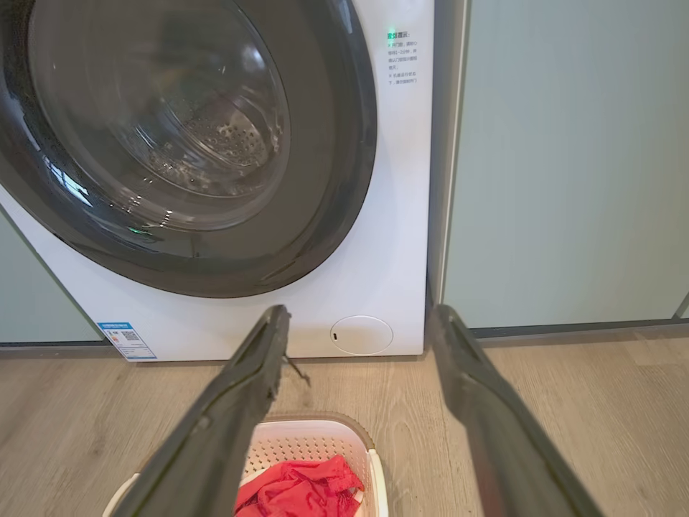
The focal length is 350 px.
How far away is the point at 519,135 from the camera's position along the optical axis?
0.421 m

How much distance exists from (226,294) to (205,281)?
0.034m

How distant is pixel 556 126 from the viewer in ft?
1.351

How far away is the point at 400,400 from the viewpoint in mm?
628

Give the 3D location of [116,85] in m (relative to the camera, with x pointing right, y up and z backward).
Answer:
(-0.266, 0.202, -0.412)

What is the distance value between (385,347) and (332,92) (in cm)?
45.6

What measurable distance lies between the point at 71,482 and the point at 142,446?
0.117m

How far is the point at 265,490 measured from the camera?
18.64 inches

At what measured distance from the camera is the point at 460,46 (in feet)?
1.206

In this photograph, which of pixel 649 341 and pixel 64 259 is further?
pixel 649 341

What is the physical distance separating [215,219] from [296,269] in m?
0.133

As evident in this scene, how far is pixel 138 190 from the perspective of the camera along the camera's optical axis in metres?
0.499

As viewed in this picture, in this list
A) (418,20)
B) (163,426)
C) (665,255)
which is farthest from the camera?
(163,426)

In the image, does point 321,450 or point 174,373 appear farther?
point 174,373

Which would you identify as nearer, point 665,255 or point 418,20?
point 418,20

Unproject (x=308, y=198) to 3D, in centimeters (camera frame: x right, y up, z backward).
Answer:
(-4.4, 7.3, -43.1)

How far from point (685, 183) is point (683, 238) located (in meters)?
0.099

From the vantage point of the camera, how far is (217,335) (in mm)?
657

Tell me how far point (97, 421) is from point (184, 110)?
1.998 ft

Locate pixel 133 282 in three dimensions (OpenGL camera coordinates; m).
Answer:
(-0.344, -0.039, -0.584)

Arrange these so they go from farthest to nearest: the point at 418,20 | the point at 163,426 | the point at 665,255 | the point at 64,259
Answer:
the point at 163,426 → the point at 64,259 → the point at 665,255 → the point at 418,20

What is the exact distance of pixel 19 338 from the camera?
730 mm

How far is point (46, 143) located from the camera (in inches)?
17.37
